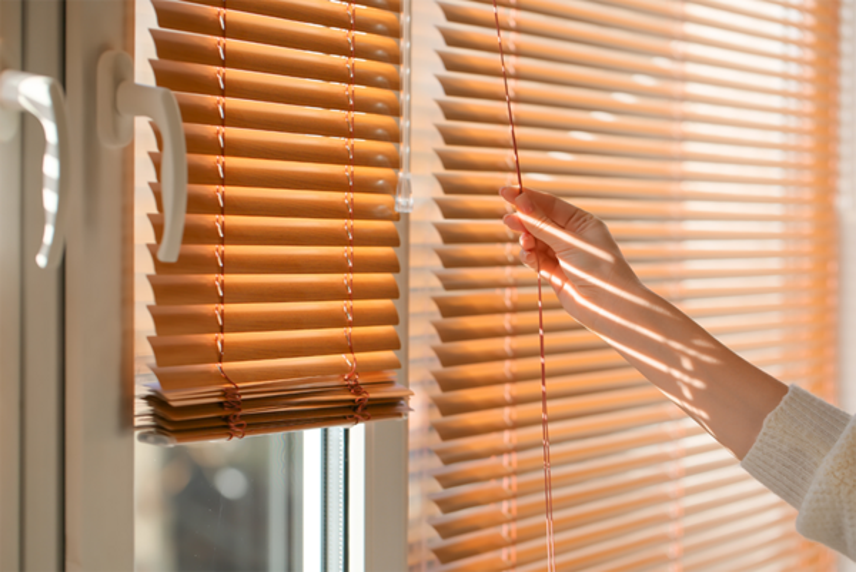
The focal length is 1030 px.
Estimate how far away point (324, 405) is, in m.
0.83
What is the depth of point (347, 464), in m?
0.93
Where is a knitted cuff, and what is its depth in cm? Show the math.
Pixel: (795, 444)
Edges: (769, 488), (821, 400)
Span in pixels = √((821 − 769)² + (488 − 400)²) = 102 px
True span ≈ 7.9 cm
Distance from the camera = focal length × true span ÷ span in pixels = 1030 × 7.9 ÷ 102 = 79.8 cm
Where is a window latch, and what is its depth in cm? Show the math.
Pixel: (123, 131)
Edges: (113, 50), (177, 258)
Span in pixels = √((177 − 113)² + (258 − 50)²) = 218 px
True span ≈ 15.1 cm
Distance from the camera = focal length × true span ÷ span in pixels = 1030 × 15.1 ÷ 218 = 71.3 cm
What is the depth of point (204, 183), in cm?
78.4
